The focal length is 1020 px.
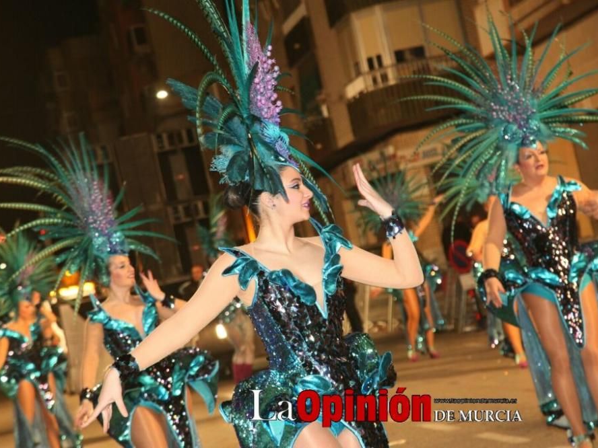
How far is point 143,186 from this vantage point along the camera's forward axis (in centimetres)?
1821

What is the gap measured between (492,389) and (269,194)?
18.9 ft

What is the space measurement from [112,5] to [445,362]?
1104 cm

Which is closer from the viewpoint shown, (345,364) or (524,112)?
(345,364)

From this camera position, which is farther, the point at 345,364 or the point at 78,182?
the point at 78,182

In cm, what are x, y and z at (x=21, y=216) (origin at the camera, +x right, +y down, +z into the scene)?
(-686, -17, 2532)

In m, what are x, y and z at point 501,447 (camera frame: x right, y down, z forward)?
(1.33, 1.47, 6.72)

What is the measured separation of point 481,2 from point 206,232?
26.0ft

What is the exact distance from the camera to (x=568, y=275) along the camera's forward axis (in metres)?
6.29

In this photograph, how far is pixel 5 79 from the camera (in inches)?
691

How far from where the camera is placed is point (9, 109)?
56.9 feet

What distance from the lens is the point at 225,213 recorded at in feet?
55.3

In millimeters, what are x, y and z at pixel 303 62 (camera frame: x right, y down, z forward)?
(97, -3590, 22766)

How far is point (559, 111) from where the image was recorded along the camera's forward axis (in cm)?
674

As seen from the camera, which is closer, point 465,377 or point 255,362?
point 465,377

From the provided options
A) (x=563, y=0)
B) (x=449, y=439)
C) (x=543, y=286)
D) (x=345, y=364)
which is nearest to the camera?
(x=345, y=364)

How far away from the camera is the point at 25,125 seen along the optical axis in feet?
58.0

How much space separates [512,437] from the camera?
7029mm

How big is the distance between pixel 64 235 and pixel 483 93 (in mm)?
3408

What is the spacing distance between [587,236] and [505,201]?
40.3 ft

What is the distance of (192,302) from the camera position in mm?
3868

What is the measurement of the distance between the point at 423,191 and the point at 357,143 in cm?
234

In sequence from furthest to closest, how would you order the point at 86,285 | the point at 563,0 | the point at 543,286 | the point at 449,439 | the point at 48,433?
the point at 86,285
the point at 563,0
the point at 48,433
the point at 449,439
the point at 543,286
